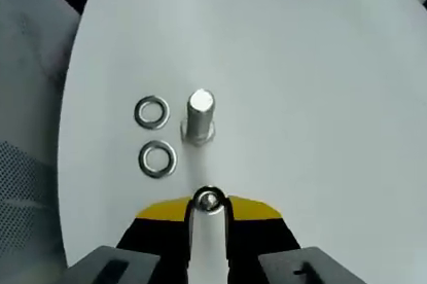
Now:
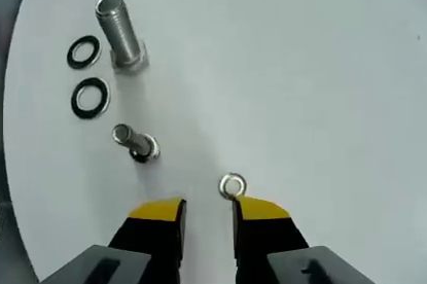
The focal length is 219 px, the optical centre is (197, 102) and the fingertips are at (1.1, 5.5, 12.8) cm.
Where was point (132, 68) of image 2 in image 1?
[199, 142]
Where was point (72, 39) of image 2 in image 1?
[138, 94]
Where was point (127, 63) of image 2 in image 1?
[195, 137]
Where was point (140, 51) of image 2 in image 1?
[209, 131]
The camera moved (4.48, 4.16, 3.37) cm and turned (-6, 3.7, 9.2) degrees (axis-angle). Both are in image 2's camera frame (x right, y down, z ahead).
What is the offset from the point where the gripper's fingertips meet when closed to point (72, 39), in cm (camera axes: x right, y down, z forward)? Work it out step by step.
Same point in image 1: (138, 94)
Lens distortion: too large to triangulate
Depth ~ 18.4 cm
Right of the camera ~ -12.3 cm
Down from the camera ~ -6.3 cm
From the fingertips = (right, down, depth) - fingertips = (-12.3, -6.3, 18.4) - (1.1, 5.5, 12.8) = (-13.4, -11.8, 5.6) cm
Would closing now pinch that exact spot? no
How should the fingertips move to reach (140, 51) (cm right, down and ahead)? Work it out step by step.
Same point in image 1: (209, 131)
Lens distortion: small
With the camera's turn undone = (209, 131) rotated by (6, -3.7, -9.2) degrees = (197, 107)
Disparity in x = 197 - 140 = 57 px
Pixels from centre = 197 - 197 = 0 px
Depth = (focal length * move right - pixels from centre * move ahead) / disparity = (219 * 4.48 - 0 * 3.37) / 57 = (981.12 - 0) / 57 = 981.12 / 57 = 17.2 cm
Right of the camera ~ -4.7 cm
Down from the camera ~ -4.2 cm
From the fingertips = (right, down, depth) - fingertips = (-4.7, -4.2, 17.2) - (1.1, 5.5, 12.8) = (-5.8, -9.7, 4.4) cm
Would closing now pinch that exact spot? no
